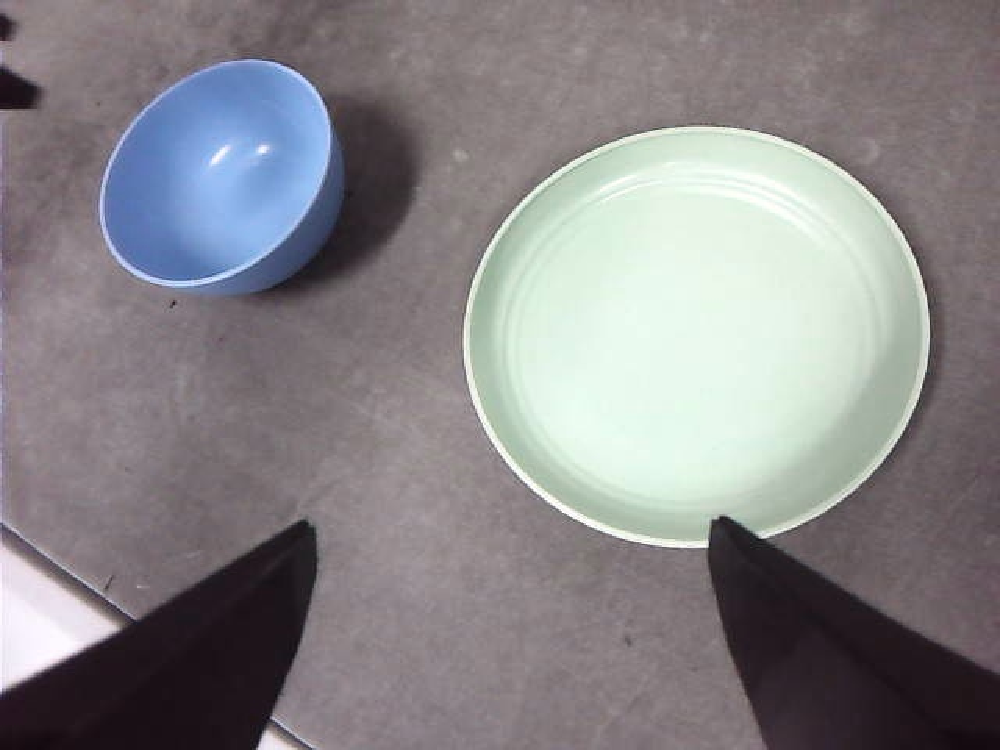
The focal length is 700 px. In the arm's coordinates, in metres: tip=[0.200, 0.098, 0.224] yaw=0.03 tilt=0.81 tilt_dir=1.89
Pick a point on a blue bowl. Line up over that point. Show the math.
Blue bowl: pixel (224, 186)
Spot straight below the gripper: (642, 619)
Gap right in the image ≈ -0.228 m
Gap up in the image ≈ 0.243 m
Image right, in the arm's axes = (cos(yaw), sin(yaw)) = (cos(0.03), sin(0.03)) = (1.000, 0.030)
Image up, in the arm's axes = (-sin(yaw), cos(yaw)) = (-0.030, 1.000)
Move = gap right * image right + gap up * image up = -0.228 * (1.000, 0.030) + 0.243 * (-0.030, 1.000) = (-0.235, 0.236) m
Goal = tip + move = (0.200, 0.098) + (-0.235, 0.236) = (-0.035, 0.334) m
Length of the move = sqrt((-0.235)^2 + 0.236^2) = 0.333 m
Lined up to begin with (within 0.02 m)? 0.333 >= 0.02, so no
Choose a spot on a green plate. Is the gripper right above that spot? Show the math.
Green plate: pixel (699, 321)
Spot straight below the gripper: (642, 619)
Gap right in the image ≈ 0.036 m
Gap up in the image ≈ 0.133 m
Image right, in the arm's axes = (cos(yaw), sin(yaw)) = (cos(0.03), sin(0.03)) = (1.000, 0.030)
Image up, in the arm's axes = (-sin(yaw), cos(yaw)) = (-0.030, 1.000)
Move = gap right * image right + gap up * image up = 0.036 * (1.000, 0.030) + 0.133 * (-0.030, 1.000) = (0.032, 0.134) m
Goal = tip + move = (0.200, 0.098) + (0.032, 0.134) = (0.232, 0.232) m
Length of the move = sqrt(0.032^2 + 0.134^2) = 0.138 m
Lined up (within 0.02 m)? 0.138 >= 0.02, so no
